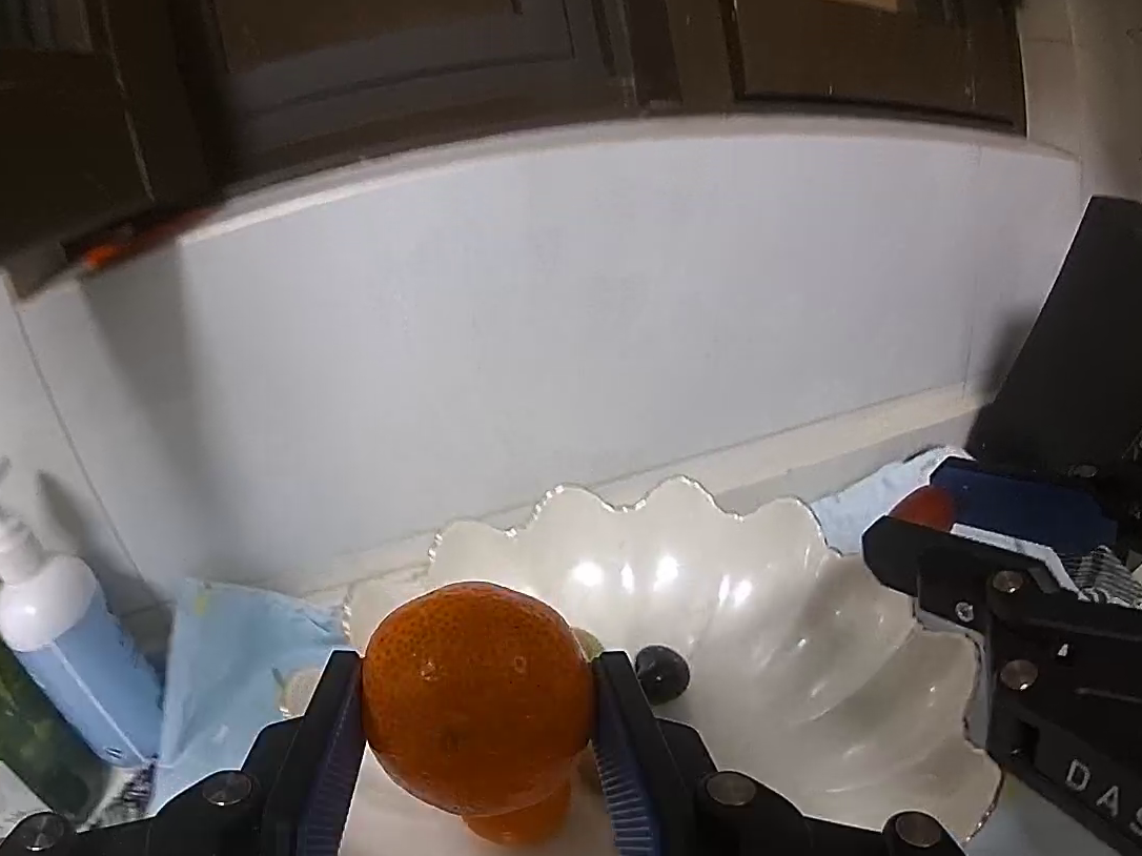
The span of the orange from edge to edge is 4.2 cm.
